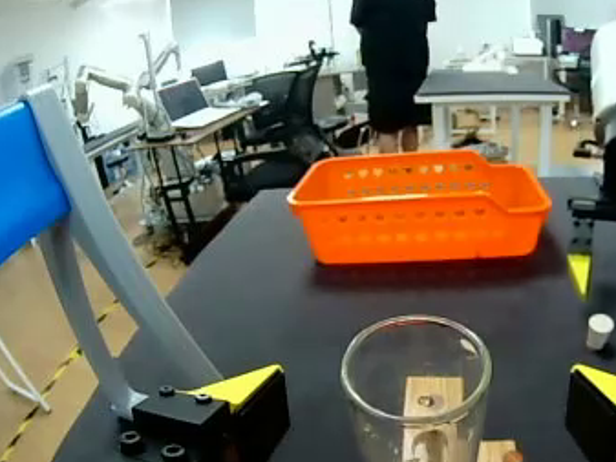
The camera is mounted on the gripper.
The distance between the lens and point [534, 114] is 3.75 metres.
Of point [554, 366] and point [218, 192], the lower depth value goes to point [554, 366].
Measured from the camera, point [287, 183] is 1.70 metres away.
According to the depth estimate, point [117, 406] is 0.30 metres from the camera.
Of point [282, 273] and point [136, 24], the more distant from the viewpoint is point [136, 24].
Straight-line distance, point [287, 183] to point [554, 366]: 1.51 metres.
